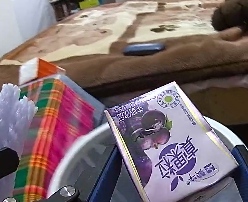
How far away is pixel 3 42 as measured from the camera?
1.72 meters

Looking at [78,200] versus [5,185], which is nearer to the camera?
[78,200]

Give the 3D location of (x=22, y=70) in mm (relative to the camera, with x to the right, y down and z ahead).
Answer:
(-314, -89, 599)

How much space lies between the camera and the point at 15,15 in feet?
6.03

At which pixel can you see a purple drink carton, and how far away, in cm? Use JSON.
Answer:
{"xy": [172, 147], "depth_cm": 10.5}

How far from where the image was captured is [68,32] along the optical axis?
4.072ft

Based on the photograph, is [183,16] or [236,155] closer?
[236,155]

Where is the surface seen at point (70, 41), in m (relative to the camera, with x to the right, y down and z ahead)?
(-0.284, -0.293, 1.037)

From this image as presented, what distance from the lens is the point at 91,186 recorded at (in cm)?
8.4

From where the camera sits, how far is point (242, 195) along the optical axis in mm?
84

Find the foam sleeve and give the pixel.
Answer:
(6, 122)

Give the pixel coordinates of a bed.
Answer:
(179, 40)

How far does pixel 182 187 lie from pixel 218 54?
51.4 centimetres

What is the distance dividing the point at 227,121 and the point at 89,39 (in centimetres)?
71.7

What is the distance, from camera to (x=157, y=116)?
0.393ft

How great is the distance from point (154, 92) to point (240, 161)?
66 millimetres

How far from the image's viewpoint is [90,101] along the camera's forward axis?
584 mm

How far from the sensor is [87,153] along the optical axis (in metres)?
0.30

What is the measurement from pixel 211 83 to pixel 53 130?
1.338 ft

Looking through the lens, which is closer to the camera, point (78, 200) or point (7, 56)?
point (78, 200)
